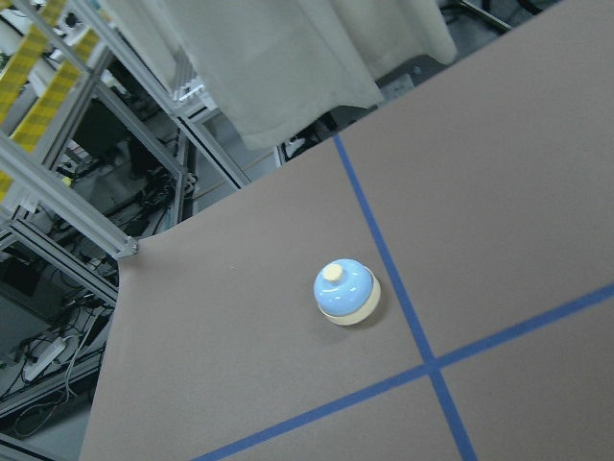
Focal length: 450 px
- Depth of the spot at (49, 140) from the viewer (metres)?
= 1.71
- need distance the spot at (57, 254) to the spot at (382, 62)
Answer in metres.
= 1.18
- From this vantage point, how far off is the spot at (547, 207) (metres)?
= 0.41
- Estimate how far from the lens the spot at (263, 369) is. Answer in metres.
= 0.46
- what is distance of the spot at (167, 52) to the camera
Answer in metres.
= 1.45
- Could you estimate how far the spot at (57, 254) is from the camera (metres)?
= 1.46
- Tell me the distance between the spot at (49, 140) and the spot at (167, 52). Answer in metres.
= 0.64
- The spot at (547, 207) is how far from the spot at (263, 369) (metres)?
= 0.32
